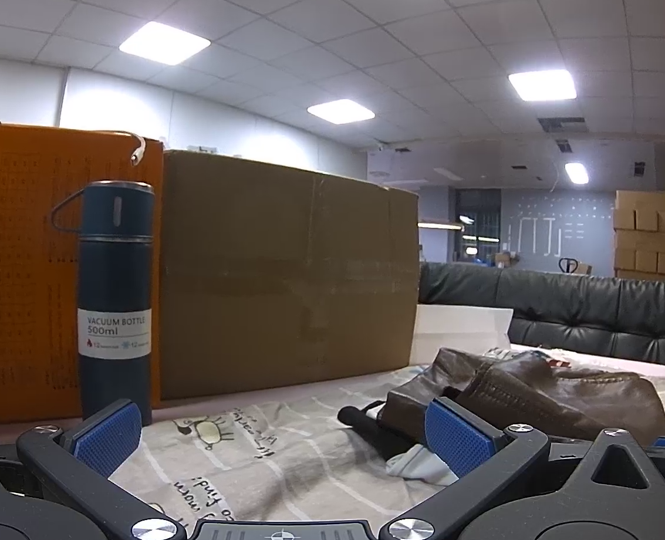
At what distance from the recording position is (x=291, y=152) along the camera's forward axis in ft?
17.166

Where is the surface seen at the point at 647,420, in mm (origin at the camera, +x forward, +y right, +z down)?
(241, 230, 101)

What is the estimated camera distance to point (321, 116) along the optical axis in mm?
4905

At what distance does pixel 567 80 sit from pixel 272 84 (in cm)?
277.3

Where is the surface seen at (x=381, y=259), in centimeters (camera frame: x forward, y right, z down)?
(62.9, 7.0, -1.5)

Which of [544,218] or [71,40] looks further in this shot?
[544,218]

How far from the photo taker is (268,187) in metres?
0.509

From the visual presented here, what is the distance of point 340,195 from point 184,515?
0.457m

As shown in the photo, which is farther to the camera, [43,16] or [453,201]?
[453,201]

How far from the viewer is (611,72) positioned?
2.871m

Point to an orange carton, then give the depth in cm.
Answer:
(25, 273), 32.0 cm

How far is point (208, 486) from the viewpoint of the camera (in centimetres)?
22.4

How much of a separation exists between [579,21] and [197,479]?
130.97 inches

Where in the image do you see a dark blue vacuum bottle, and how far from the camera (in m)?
[116,297], 0.313 m

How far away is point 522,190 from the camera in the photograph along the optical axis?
244.67 inches

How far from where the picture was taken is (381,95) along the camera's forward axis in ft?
13.787

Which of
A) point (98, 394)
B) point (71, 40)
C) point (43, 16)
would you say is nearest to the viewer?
point (98, 394)

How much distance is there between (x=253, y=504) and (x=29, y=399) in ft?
0.842

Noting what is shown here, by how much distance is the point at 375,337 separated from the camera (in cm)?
63.0

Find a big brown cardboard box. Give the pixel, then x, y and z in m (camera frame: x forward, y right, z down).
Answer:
(289, 279), at (0.531, -0.052, 0.012)

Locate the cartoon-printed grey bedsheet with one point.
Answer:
(260, 455)
